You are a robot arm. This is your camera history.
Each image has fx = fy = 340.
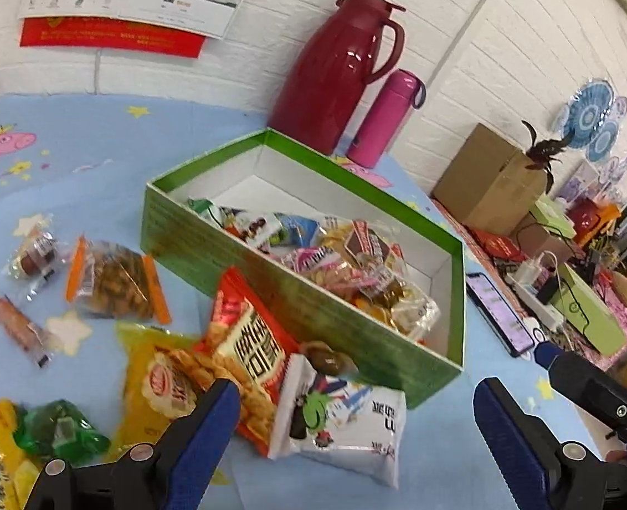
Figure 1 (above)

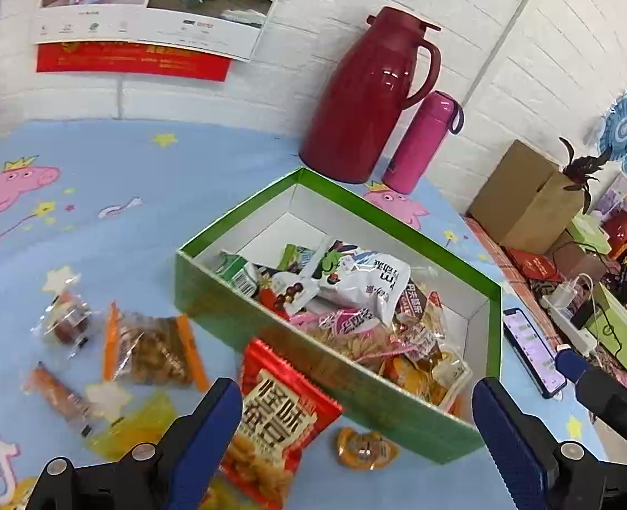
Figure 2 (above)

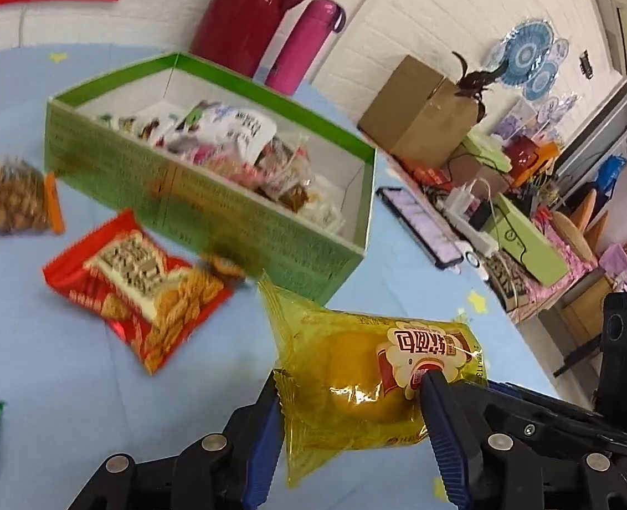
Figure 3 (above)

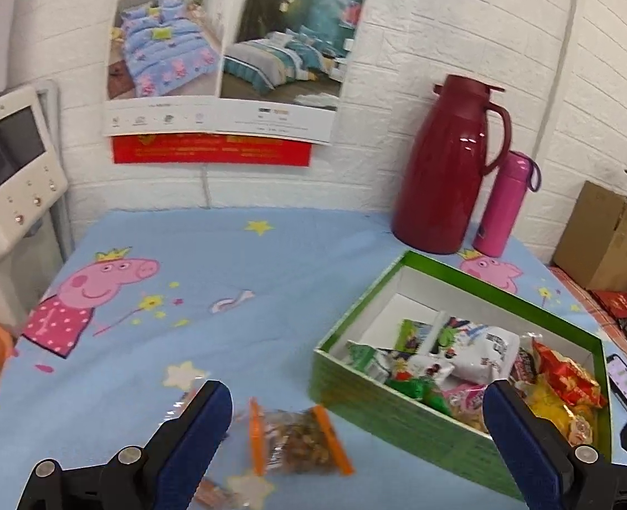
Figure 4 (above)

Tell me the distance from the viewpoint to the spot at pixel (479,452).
~21.9 centimetres
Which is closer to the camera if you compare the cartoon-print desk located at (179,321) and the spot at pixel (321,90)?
the cartoon-print desk located at (179,321)
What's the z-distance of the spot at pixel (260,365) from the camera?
~35.0 centimetres
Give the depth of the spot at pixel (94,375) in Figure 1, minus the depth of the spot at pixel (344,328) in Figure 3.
7.5 centimetres
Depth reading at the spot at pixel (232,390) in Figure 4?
~31.7 centimetres
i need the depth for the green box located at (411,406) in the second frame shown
~23.0 centimetres
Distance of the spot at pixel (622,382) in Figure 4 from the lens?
~32.4 centimetres
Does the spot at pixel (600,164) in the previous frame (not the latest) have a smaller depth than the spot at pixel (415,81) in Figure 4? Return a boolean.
false
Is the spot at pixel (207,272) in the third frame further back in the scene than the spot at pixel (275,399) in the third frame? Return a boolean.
true
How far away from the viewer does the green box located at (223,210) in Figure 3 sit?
~23.4 centimetres
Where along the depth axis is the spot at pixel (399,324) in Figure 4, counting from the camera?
~42.3 centimetres
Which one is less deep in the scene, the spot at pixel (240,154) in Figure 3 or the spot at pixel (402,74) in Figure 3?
the spot at pixel (240,154) in Figure 3
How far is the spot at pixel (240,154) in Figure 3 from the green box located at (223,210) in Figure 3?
~8.7 centimetres
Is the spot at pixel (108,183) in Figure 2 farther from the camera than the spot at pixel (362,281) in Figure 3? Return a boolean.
true
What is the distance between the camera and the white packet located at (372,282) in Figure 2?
~33.0 centimetres
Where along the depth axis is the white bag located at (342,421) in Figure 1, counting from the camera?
~21.5 centimetres
